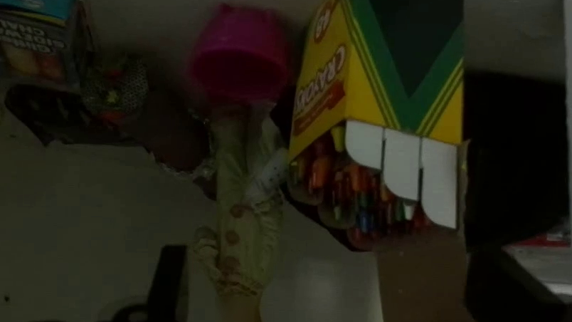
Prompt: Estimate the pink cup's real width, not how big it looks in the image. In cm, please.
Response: around 5.0 centimeters

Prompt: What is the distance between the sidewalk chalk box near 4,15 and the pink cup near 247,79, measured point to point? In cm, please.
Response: around 14.0 centimeters

